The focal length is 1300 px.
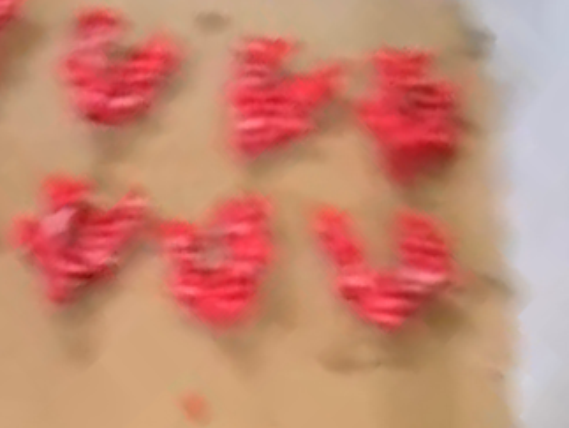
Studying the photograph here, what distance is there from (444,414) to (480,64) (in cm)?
18.5

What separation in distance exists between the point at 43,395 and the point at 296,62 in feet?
0.678

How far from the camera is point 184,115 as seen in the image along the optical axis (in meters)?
0.650

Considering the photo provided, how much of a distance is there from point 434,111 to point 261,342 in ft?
0.495

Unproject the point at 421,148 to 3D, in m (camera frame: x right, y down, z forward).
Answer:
(0.067, -0.032, 0.642)

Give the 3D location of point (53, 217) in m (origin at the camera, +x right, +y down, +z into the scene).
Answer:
(-0.109, 0.002, 0.612)

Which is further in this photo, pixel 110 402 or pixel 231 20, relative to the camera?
pixel 231 20

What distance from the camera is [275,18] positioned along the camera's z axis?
67.4cm

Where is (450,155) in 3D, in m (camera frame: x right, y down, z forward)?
(0.081, -0.028, 0.643)

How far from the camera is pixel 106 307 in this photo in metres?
0.598

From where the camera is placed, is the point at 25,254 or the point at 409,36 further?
the point at 409,36

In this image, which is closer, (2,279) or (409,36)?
(2,279)

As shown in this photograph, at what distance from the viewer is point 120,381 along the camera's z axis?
58.9 cm

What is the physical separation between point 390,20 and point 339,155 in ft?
0.276

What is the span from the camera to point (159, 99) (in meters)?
0.652

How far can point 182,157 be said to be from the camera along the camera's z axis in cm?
64.3

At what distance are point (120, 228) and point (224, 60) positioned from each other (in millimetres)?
108

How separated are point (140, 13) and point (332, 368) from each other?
0.209 m

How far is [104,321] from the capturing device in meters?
0.595

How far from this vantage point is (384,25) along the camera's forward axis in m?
0.676

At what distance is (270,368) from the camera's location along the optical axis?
598 millimetres
